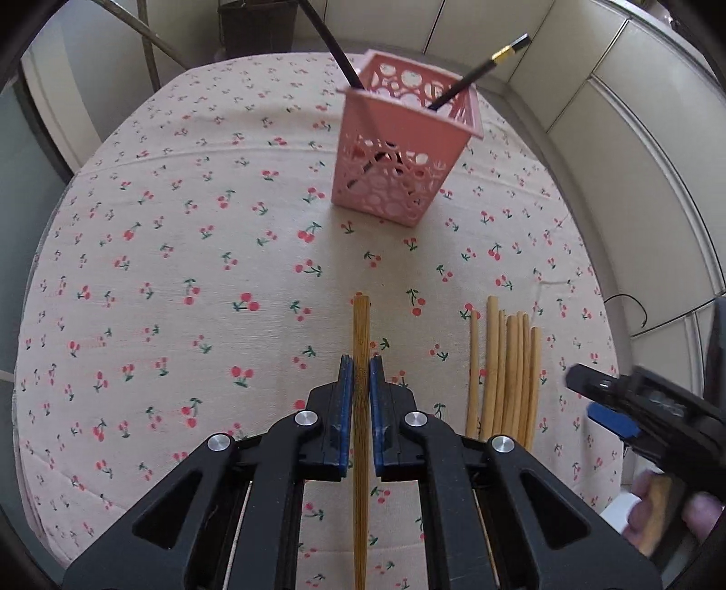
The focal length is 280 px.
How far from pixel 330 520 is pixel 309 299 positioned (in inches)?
5.56

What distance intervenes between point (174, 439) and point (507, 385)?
22.5 centimetres

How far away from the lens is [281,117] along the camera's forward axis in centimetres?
22.9

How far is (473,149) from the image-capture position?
0.859 ft

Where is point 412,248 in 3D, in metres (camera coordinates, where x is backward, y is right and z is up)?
(-0.203, 0.036, 0.036)

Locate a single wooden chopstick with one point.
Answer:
(361,327)

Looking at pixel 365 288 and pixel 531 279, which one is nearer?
pixel 365 288

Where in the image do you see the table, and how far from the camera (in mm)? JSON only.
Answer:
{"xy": [182, 272], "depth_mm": 164}

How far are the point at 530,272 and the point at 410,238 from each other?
0.116m

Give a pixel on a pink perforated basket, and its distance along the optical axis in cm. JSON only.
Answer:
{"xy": [399, 150], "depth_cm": 14.3}

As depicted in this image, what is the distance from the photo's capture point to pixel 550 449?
0.535 feet

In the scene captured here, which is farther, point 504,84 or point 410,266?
point 504,84

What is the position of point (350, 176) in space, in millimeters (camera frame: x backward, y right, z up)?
(-173, -8, 79)

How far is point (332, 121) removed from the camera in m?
0.236

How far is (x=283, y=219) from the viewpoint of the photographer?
0.631 ft

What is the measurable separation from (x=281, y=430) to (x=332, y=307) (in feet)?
0.371

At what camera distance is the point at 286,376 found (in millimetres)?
156

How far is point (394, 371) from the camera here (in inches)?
6.62

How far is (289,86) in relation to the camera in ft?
0.823

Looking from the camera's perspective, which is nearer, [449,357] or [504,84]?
[449,357]
